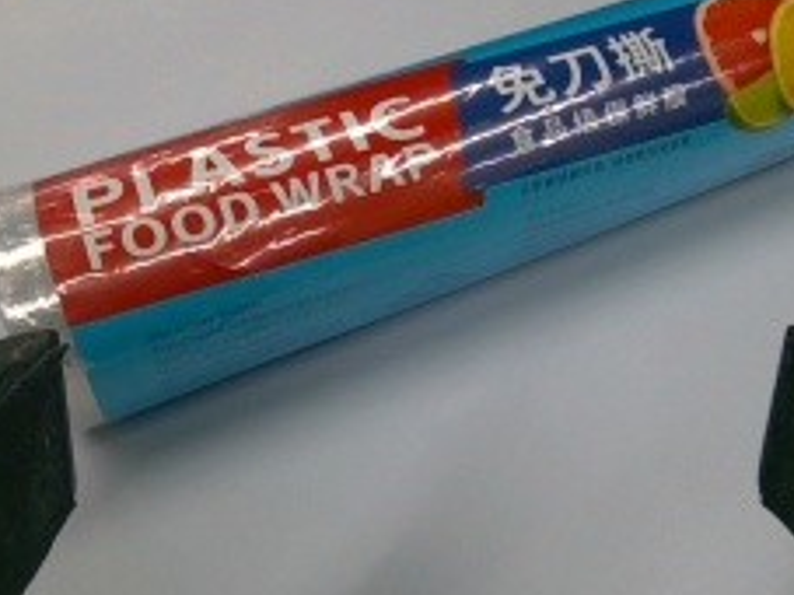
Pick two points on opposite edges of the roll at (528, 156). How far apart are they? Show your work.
Physical size ~ 5.5 cm
Edges: (493, 43), (557, 250)
Size in the image = sqrt((557 - 493)**2 + (250 - 43)**2) = 217 px
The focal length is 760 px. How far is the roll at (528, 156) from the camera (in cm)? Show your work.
Depth = focal length * physical size / size in the image = 760 * 5.5 / 217 = 19.3 cm
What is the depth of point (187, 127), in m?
0.280
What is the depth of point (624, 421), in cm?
18.2
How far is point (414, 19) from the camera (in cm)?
32.1
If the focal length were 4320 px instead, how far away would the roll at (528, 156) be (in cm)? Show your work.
Depth = focal length * physical size / size in the image = 4320 * 5.5 / 217 = 109.5 cm
